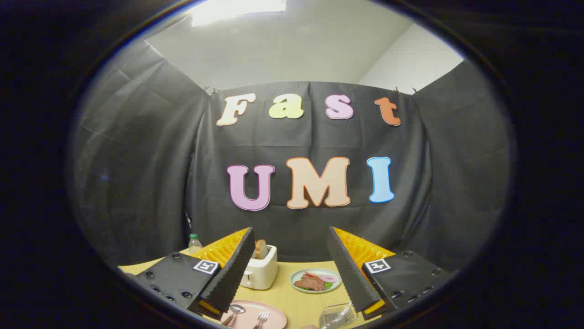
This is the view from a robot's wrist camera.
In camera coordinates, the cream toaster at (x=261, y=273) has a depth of 36.9 cm.
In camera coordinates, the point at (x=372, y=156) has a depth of 84.4 cm.
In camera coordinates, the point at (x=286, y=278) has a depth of 48.7 cm.
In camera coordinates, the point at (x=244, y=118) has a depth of 97.4 cm.
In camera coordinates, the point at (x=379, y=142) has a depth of 85.8 cm.
